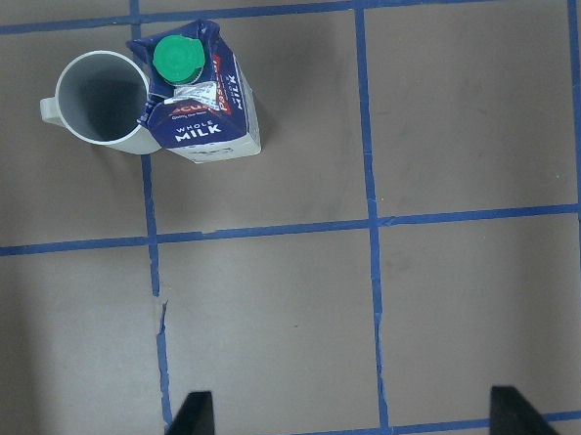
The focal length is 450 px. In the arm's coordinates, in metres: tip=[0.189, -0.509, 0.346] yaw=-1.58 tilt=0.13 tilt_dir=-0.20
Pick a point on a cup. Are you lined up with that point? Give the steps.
Cup: pixel (101, 95)
Spot straight below the gripper: (320, 289)
Gap right in the image ≈ -0.219 m
Gap up in the image ≈ 0.210 m
Image right, in the arm's axes = (cos(yaw), sin(yaw)) = (cos(-1.58), sin(-1.58)) = (-0.009, -1.000)
Image up, in the arm's axes = (-sin(yaw), cos(yaw)) = (1.000, -0.009)
Move = gap right × image right + gap up × image up = -0.219 × (-0.009, -1.000) + 0.210 × (1.000, -0.009) = (0.212, 0.217) m
Target = tip + move = (0.189, -0.509) + (0.212, 0.217) = (0.401, -0.292) m
Distance to move = √(0.212² + 0.217²) = 0.303 m
Lined up (within 0.02 m)? 0.303 ≥ 0.02, so no
